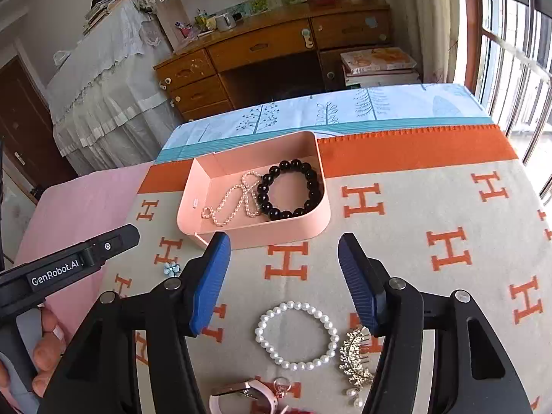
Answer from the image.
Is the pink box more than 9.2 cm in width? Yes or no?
Yes.
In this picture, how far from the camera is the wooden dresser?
The distance between the camera and the wooden dresser comes out to 91.3 cm.
